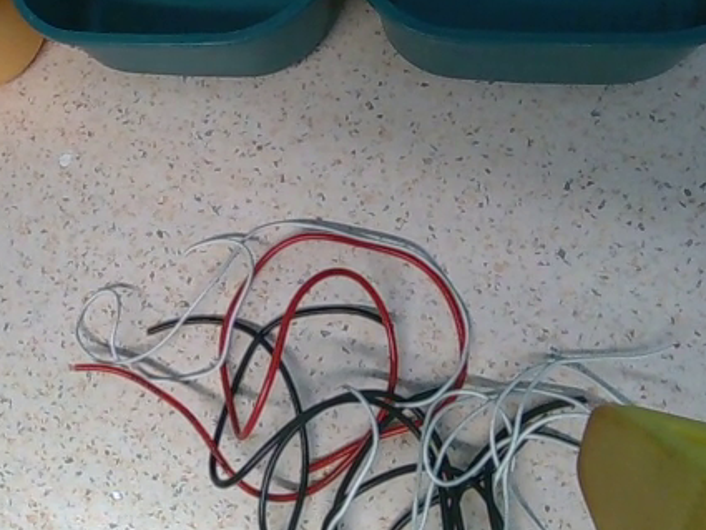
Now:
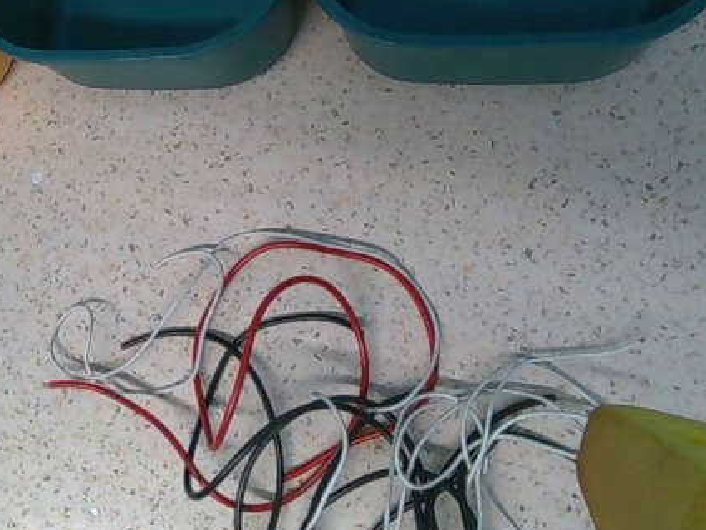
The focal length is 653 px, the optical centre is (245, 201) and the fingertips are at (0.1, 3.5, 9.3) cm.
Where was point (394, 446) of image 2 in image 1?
[423, 442]
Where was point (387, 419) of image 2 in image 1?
[415, 414]
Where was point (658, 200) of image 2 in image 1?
[696, 205]
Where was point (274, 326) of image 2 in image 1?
[303, 317]
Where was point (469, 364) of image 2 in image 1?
[498, 363]
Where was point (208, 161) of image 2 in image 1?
[239, 150]
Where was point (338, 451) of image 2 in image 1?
[364, 444]
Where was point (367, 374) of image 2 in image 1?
[396, 369]
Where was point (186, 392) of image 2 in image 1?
[212, 380]
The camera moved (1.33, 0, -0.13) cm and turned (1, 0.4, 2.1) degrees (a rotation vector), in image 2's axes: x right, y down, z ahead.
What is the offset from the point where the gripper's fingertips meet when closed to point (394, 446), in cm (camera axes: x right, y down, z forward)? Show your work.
Same point in image 1: (423, 442)
Lens distortion: small
With the camera's turn undone = (423, 442) rotated by (-1, -0.4, -2.1) degrees = (428, 448)
Disparity in x = 428 - 394 = 34 px
Pixels from centre = 428 - 245 = 183 px
Depth = (focal length * move right - pixels from centre * move ahead) / disparity = (653 * 1.33 - 183 * (-0.13)) / 34 = (868.49 - (-23.79)) / 34 = 892.28 / 34 = 26.2 cm
Right of the camera = (x - centre x) * depth / focal length = (394 - 245) * 26.2 / 653 = 6.0 cm
Down from the camera = (y - centre y) * depth / focal length = (446 - 201) * 26.2 / 653 = 9.8 cm
Offset = (right, down, depth) - fingertips = (6.0, 9.8, 26.2) - (0.1, 3.5, 9.3) = (5.9, 6.3, 16.9) cm
Is that point where the fingertips would close? no
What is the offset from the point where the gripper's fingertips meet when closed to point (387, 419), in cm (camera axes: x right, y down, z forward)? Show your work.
Same point in image 1: (415, 414)
Lens distortion: small
With the camera's turn undone = (415, 414) rotated by (-1, -0.4, -2.1) degrees = (419, 420)
Disparity in x = 419 - 387 = 32 px
Pixels from centre = 419 - 245 = 174 px
Depth = (focal length * move right - pixels from centre * move ahead) / disparity = (653 * 1.33 - 174 * (-0.13)) / 32 = (868.49 - (-22.62)) / 32 = 891.11 / 32 = 27.8 cm
Right of the camera = (x - centre x) * depth / focal length = (387 - 245) * 27.8 / 653 = 6.0 cm
Down from the camera = (y - centre y) * depth / focal length = (419 - 201) * 27.8 / 653 = 9.3 cm
Offset = (right, down, depth) - fingertips = (6.0, 9.3, 27.8) - (0.1, 3.5, 9.3) = (5.9, 5.8, 18.5) cm
Is that point where the fingertips would close? no
